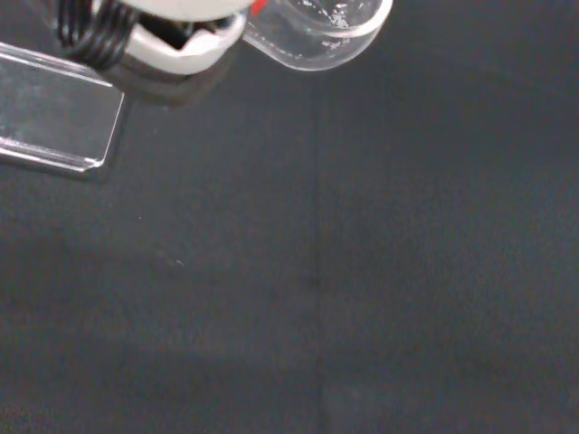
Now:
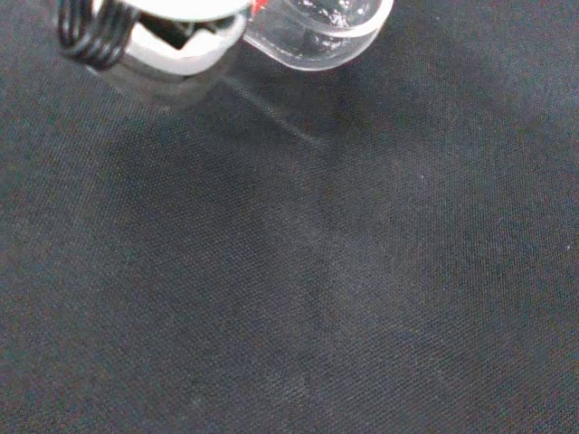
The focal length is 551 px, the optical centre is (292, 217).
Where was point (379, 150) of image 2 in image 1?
[336, 213]
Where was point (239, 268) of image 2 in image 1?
[297, 249]
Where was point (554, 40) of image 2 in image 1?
[396, 171]
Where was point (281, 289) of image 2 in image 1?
[311, 255]
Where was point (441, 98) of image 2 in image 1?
[355, 194]
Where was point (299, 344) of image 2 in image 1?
[318, 269]
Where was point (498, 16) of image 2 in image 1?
[374, 163]
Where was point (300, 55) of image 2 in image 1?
moved
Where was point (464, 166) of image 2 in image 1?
[365, 217]
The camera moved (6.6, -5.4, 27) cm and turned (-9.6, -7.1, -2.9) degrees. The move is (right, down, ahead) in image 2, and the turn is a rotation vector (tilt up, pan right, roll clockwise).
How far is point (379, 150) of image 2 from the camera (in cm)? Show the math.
Match in image 1: (336, 213)
Lens distortion: small
Corrected for the turn = (336, 213) rotated by (9.6, 7.1, 2.9) degrees = (410, 123)
Parallax in x = 410 − 379 = 31 px
Pixels from centre = 410 − 292 = 118 px
Depth = (focal length × move right − pixels from centre × move ahead) ÷ parallax = (551 × 6.6 − 118 × 27) ÷ 31 = (3636.6 − 3186) ÷ 31 = 450.6 ÷ 31 = 14.5 cm
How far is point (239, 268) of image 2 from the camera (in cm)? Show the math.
Match in image 1: (297, 249)
Lens distortion: small
Corrected for the turn = (297, 249) rotated by (9.6, 7.1, 2.9) degrees = (367, 158)
Parallax in x = 367 − 239 = 128 px
Pixels from centre = 367 − 292 = 75 px
Depth = (focal length × move right − pixels from centre × move ahead) ÷ parallax = (551 × 6.6 − 75 × 27) ÷ 128 = (3636.6 − 2025) ÷ 128 = 1611.6 ÷ 128 = 12.6 cm
